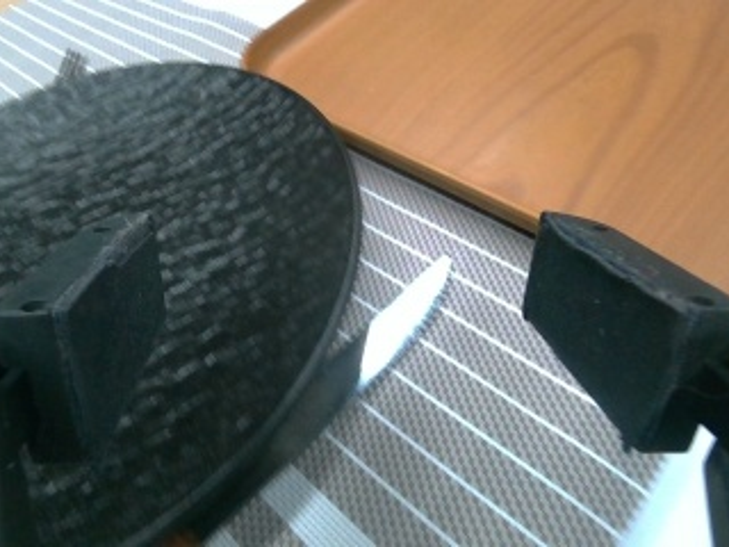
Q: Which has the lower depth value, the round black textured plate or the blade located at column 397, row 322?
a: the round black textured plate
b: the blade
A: b: the blade
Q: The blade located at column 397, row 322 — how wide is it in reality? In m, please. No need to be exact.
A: 0.01 metres
